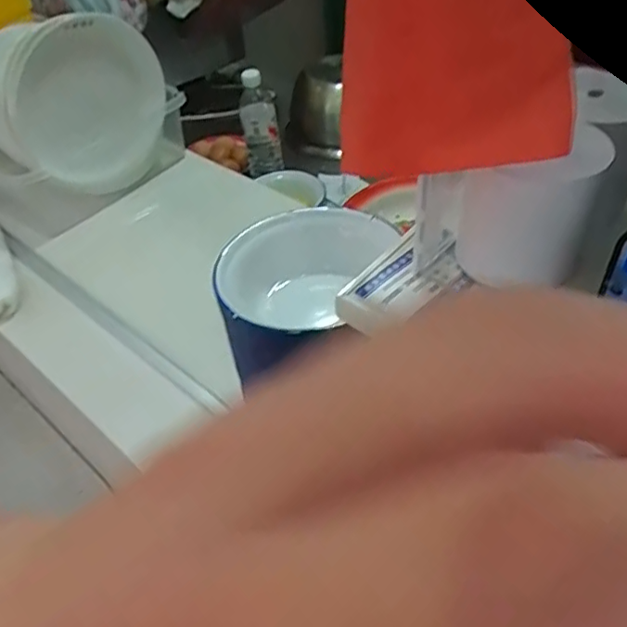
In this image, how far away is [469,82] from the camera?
0.25 m

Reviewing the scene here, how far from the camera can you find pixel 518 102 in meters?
0.24

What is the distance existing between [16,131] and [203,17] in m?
0.65

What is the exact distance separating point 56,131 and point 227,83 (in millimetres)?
817

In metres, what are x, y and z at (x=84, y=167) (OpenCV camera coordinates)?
(-0.321, -0.205, 0.833)

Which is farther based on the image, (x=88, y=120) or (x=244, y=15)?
(x=244, y=15)

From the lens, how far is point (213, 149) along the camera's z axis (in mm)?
1236

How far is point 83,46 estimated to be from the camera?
735 mm

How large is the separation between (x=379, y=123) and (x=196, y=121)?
1050 mm

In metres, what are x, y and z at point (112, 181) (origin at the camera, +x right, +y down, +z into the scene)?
(-0.298, -0.196, 0.879)

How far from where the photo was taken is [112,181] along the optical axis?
879mm

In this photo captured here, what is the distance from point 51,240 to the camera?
858 millimetres

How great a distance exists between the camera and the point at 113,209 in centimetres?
91.1

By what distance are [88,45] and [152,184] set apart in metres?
0.23

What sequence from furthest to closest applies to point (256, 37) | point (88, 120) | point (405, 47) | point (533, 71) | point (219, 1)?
point (256, 37), point (219, 1), point (88, 120), point (405, 47), point (533, 71)

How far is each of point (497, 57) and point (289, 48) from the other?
55.79 inches

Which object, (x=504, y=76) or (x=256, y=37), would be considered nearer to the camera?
(x=504, y=76)

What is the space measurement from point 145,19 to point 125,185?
1.467 feet

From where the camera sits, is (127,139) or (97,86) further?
(127,139)

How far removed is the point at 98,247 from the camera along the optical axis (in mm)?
928

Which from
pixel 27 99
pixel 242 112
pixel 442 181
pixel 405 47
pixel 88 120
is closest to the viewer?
pixel 405 47

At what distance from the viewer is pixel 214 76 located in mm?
1451

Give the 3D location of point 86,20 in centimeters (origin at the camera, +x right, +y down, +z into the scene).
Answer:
(-28.0, -36.2, 73.3)
